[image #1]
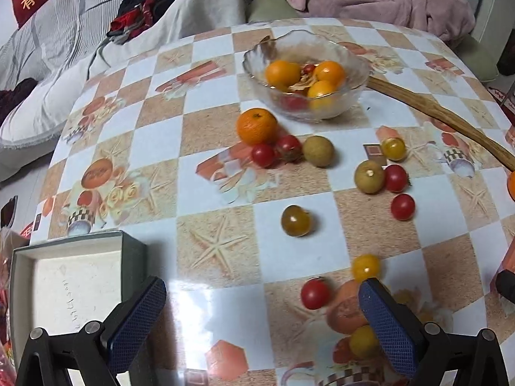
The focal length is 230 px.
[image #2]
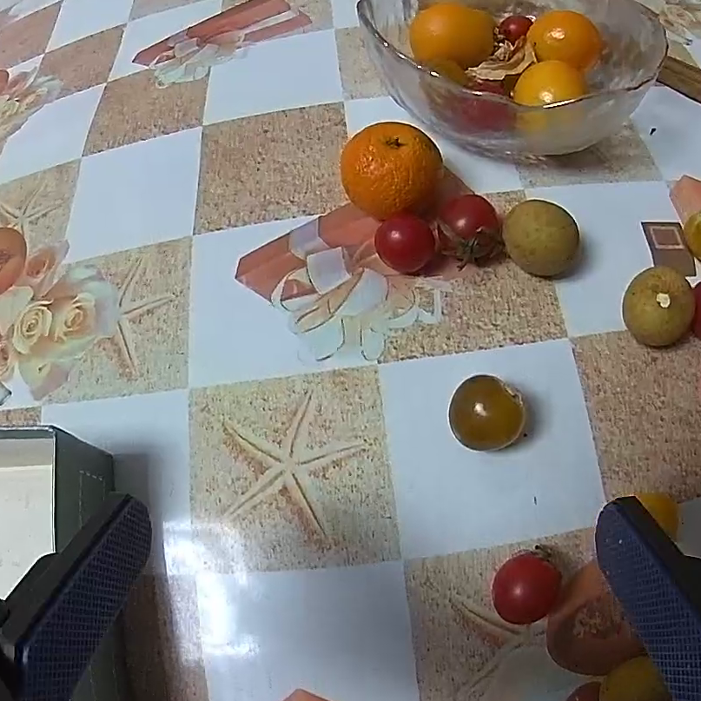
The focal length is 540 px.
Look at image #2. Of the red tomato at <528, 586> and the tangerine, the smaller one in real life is the red tomato.
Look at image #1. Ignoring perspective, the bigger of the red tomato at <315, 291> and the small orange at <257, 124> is the small orange.
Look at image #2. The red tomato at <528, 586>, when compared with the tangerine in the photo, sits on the right.
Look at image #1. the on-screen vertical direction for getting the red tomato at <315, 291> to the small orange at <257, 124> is up
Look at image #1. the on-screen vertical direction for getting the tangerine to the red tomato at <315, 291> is down
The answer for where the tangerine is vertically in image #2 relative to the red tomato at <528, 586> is up.
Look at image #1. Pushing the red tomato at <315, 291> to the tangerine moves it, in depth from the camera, farther
